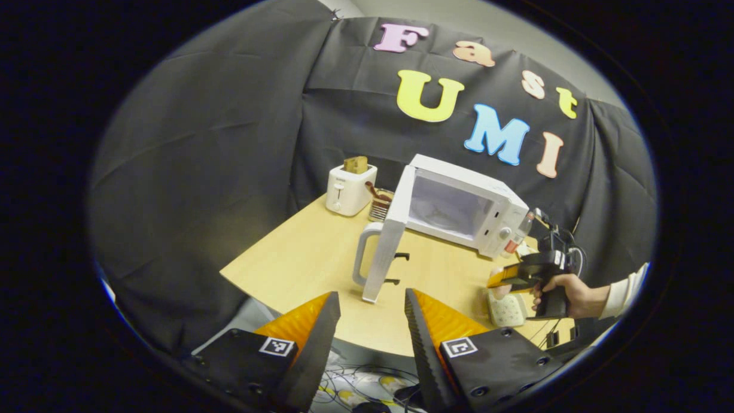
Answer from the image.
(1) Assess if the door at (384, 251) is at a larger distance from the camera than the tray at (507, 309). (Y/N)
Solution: N
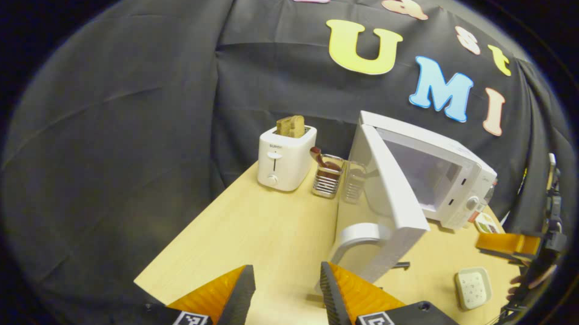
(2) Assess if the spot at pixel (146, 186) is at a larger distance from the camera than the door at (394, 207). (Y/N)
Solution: Y
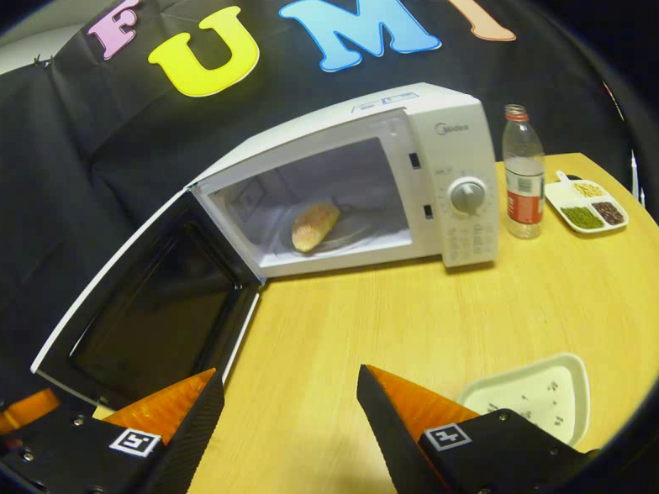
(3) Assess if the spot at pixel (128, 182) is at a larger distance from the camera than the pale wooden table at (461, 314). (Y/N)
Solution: Y
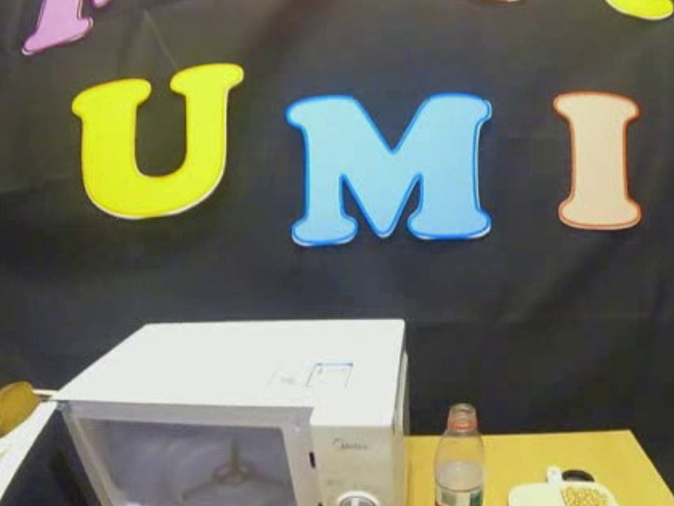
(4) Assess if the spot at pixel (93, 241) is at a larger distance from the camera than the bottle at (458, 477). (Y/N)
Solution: Y
